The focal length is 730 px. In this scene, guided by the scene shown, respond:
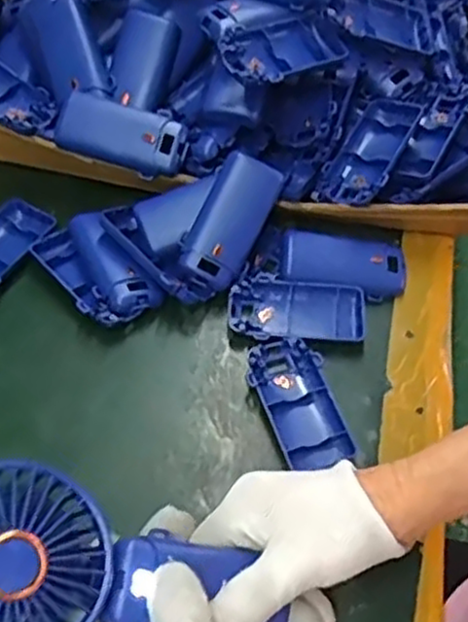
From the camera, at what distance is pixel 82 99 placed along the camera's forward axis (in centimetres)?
54.2

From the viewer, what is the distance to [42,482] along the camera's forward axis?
1.082ft

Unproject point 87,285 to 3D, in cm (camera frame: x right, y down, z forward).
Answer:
(-10.2, -1.8, 51.2)

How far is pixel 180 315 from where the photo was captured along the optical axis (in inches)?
20.73

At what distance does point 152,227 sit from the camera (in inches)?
20.58

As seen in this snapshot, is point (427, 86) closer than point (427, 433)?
No

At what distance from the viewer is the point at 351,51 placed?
53.7 centimetres

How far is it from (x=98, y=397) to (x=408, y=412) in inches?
8.13

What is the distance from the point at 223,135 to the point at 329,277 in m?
0.132

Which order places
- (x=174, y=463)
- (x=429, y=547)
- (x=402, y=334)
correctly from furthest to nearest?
(x=402, y=334)
(x=174, y=463)
(x=429, y=547)

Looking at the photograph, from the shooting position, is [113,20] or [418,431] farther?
[113,20]

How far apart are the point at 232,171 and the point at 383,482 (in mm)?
242

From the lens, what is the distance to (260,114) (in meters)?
0.542

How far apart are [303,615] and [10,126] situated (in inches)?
15.41

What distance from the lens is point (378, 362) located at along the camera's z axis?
49.9 centimetres

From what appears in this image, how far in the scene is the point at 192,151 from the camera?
54.2cm

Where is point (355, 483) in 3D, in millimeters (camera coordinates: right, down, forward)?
(62, 88, 367)

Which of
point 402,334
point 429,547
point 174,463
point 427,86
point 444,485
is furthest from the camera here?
point 427,86

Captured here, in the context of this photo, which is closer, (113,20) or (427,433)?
(427,433)

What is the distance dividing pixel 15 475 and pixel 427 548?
0.238 metres

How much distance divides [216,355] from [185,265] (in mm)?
66

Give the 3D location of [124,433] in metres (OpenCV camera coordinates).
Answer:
(-0.071, 0.080, 0.472)

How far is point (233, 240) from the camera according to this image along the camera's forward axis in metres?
0.508
